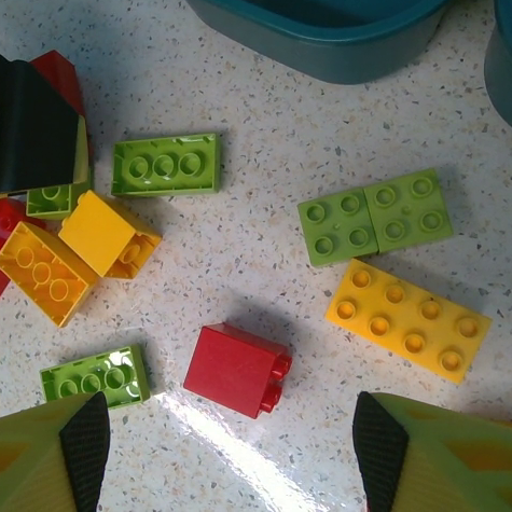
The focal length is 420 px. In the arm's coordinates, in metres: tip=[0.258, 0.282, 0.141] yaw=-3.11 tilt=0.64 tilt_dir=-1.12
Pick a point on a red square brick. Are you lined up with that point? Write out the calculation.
Red square brick: pixel (237, 370)
Where the gripper would land if it went straight down: (303, 354)
Error right in the picture ≈ -0.027 m
Error up in the picture ≈ -0.005 m
Picture right, in the arm's axes = (cos(yaw), sin(yaw)) = (cos(-3.11), sin(-3.11)) = (-1.000, -0.032)
Picture up, in the arm's axes = (-sin(yaw), cos(yaw)) = (0.032, -1.000)
Move = error right * picture right + error up * picture up = -0.027 * (-1.000, -0.032) + (-0.005) * (0.032, -1.000) = (0.027, 0.006) m
Goal = tip + move = (0.258, 0.282) + (0.027, 0.006) = (0.285, 0.288) m
Distance to move = sqrt(0.027^2 + 0.006^2) = 0.028 m
Lined up (within 0.02 m)? 0.028 >= 0.02, so no
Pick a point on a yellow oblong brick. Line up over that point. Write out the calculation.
Yellow oblong brick: pixel (409, 318)
Where the gripper would land if it went straight down: (303, 354)
Error right in the picture ≈ 0.050 m
Error up in the picture ≈ 0.018 m
Picture right, in the arm's axes = (cos(yaw), sin(yaw)) = (cos(-3.11), sin(-3.11)) = (-1.000, -0.032)
Picture up, in the arm's axes = (-sin(yaw), cos(yaw)) = (0.032, -1.000)
Move = error right * picture right + error up * picture up = 0.050 * (-1.000, -0.032) + 0.018 * (0.032, -1.000) = (-0.049, -0.020) m
Goal = tip + move = (0.258, 0.282) + (-0.049, -0.020) = (0.209, 0.262) m
Distance to move = sqrt((-0.049)^2 + (-0.020)^2) = 0.053 m
Lined up to begin with (within 0.02 m)? 0.053 >= 0.02, so no
